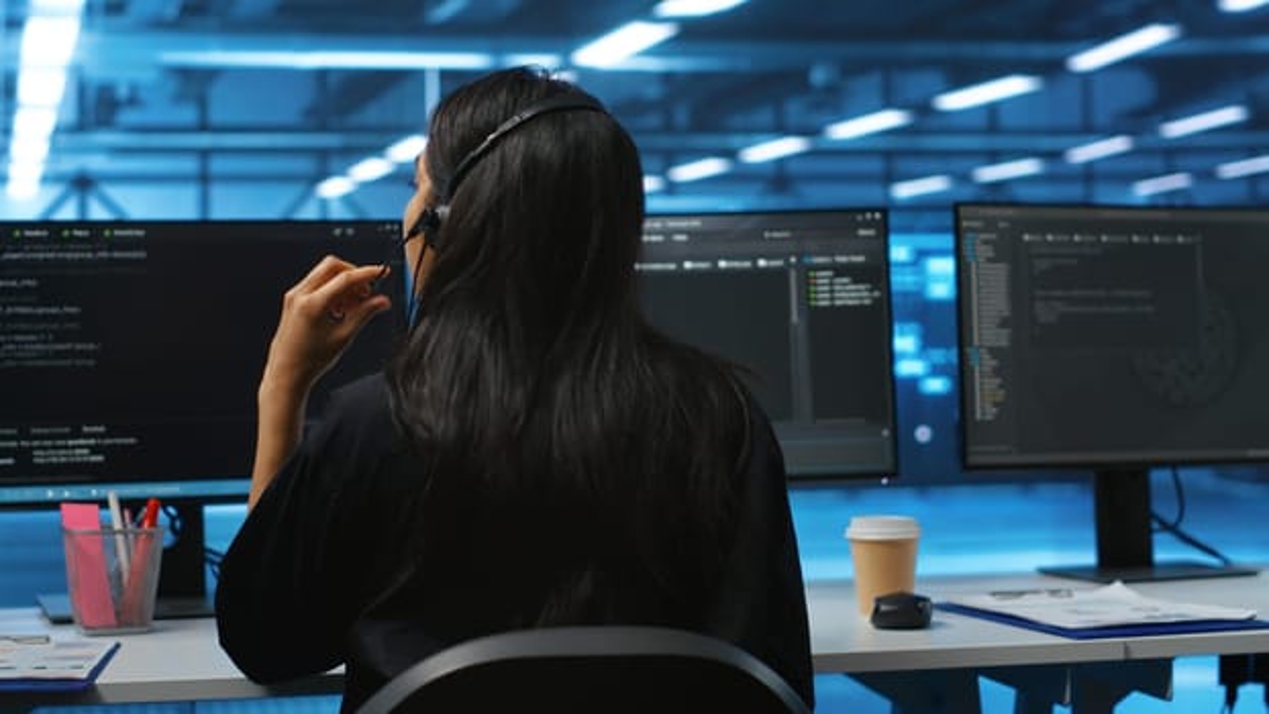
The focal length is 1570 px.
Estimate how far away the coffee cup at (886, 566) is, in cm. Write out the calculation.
Opposite edges: (868, 515), (868, 618)
Actual size parallel to the image plane ≈ 13.2 cm
Apparent size = 618 − 515 = 103 px
Depth = focal length × actual size ÷ apparent size = 1570 × 13.2 ÷ 103 = 201.2 cm
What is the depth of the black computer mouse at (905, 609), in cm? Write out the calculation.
Opposite edges: (871, 611), (933, 611)
Actual size parallel to the image plane ≈ 7.3 cm
Apparent size = 933 − 871 = 62 px
Depth = focal length × actual size ÷ apparent size = 1570 × 7.3 ÷ 62 = 184.9 cm
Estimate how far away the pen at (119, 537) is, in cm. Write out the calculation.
Opposite edges: (113, 490), (126, 580)
Actual size parallel to the image plane ≈ 11.1 cm
Apparent size = √((126 − 113)² + (580 − 490)²) = 91 px
Depth = focal length × actual size ÷ apparent size = 1570 × 11.1 ÷ 91 = 191.5 cm
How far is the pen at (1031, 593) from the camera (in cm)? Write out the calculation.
Opposite edges: (990, 595), (1073, 591)
Actual size parallel to the image plane ≈ 11.3 cm
Apparent size = √((1073 − 990)² + (595 − 591)²) = 83 px
Depth = focal length × actual size ÷ apparent size = 1570 × 11.3 ÷ 83 = 213.7 cm
